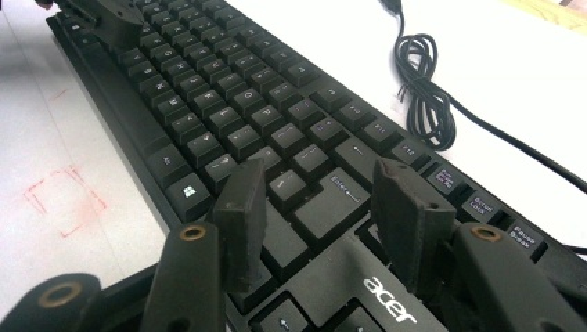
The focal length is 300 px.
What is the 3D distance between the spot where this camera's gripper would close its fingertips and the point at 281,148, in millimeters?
48

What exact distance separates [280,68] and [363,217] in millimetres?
112

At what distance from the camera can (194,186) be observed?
0.472ft

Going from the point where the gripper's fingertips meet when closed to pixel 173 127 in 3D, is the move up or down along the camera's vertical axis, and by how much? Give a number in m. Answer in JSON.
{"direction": "up", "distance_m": 0.027}

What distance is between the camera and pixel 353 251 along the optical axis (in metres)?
0.128

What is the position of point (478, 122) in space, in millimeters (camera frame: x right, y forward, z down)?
(95, 153, -22)

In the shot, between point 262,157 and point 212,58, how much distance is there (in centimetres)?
9.3

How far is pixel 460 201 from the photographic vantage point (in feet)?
0.454

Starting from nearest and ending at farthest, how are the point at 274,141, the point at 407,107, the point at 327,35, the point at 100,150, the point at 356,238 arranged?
the point at 356,238
the point at 274,141
the point at 100,150
the point at 407,107
the point at 327,35

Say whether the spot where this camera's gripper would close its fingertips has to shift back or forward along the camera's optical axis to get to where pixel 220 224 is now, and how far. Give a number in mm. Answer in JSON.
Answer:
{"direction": "back", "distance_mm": 38}

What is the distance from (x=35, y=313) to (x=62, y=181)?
5.75 inches

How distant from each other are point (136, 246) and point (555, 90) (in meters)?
0.298

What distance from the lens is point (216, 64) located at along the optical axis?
0.648 ft

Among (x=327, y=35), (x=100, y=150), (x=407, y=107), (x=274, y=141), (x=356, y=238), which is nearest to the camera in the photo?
(x=356, y=238)

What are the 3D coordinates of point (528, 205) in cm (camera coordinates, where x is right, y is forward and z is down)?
(12.8, 16.2, 2.2)

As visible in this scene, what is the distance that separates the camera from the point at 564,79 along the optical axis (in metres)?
0.230

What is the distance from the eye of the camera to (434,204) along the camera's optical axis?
7.3 cm

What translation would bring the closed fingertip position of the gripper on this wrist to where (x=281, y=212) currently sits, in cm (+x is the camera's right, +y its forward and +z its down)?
(-1.4, 2.6, 1.5)

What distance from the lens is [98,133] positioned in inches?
7.45

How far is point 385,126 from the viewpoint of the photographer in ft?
0.532

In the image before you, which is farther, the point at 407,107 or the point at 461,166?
the point at 407,107

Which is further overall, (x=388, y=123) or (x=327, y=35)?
(x=327, y=35)

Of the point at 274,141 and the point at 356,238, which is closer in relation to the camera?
the point at 356,238

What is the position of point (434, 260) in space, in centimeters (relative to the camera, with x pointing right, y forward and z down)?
(3.5, 7.4, 2.3)

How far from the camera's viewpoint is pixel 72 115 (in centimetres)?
19.8

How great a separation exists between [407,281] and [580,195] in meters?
0.158
